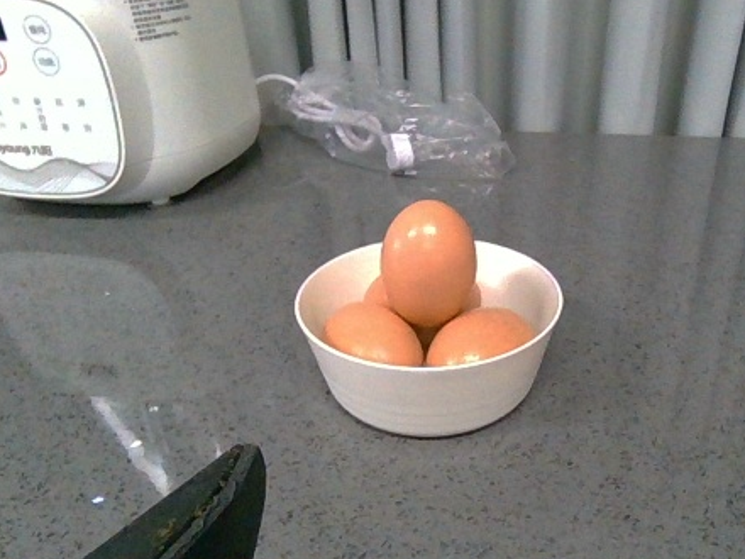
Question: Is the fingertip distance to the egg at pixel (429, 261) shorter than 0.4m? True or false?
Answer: True.

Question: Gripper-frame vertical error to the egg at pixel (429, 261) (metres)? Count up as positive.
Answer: -0.053

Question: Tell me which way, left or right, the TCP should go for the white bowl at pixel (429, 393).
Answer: left

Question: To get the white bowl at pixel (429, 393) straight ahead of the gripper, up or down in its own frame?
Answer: down

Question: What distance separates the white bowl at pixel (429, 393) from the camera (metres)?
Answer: 0.270

